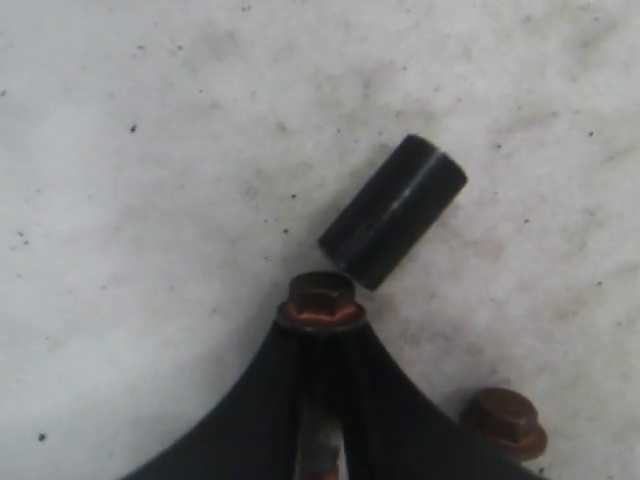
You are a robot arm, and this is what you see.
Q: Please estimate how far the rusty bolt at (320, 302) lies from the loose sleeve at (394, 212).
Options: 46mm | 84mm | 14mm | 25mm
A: 25mm
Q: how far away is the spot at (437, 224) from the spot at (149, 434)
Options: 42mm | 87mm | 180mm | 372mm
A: 87mm
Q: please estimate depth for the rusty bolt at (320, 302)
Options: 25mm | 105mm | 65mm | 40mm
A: 105mm
